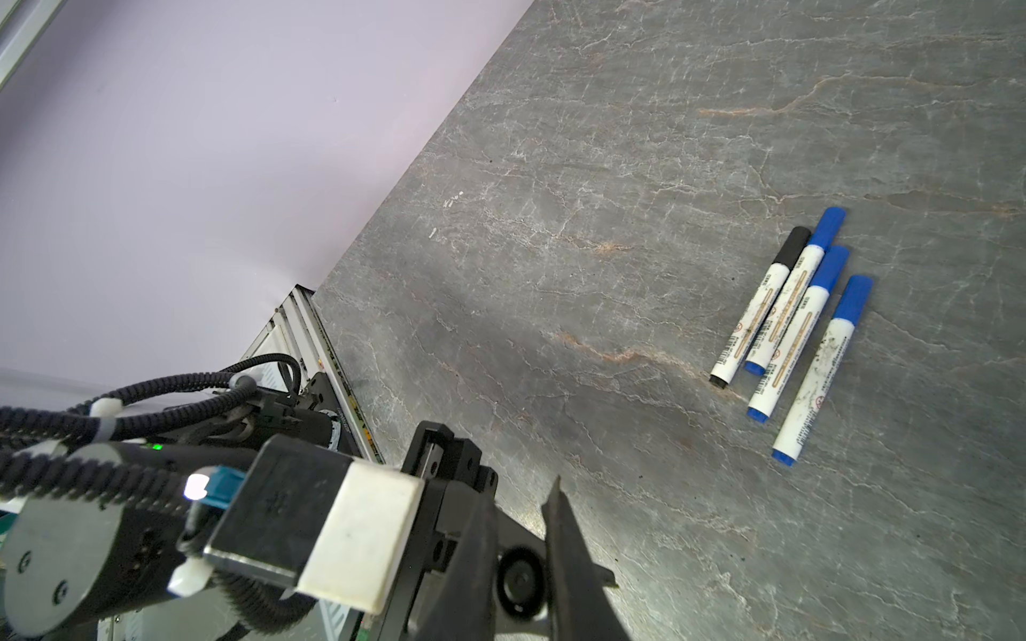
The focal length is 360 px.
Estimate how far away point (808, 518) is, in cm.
23.5
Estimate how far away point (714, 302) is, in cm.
30.9
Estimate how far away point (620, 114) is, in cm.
43.4
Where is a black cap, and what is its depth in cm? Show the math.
Pixel: (799, 236)
Edges: (783, 264), (804, 227)
Apparent size = √((804 - 783)² + (264 - 227)²) = 43 px
Physical size ≈ 3.2 cm
Depth = focal length · physical size / apparent size = 360 · 3.2 / 43 = 26.8 cm
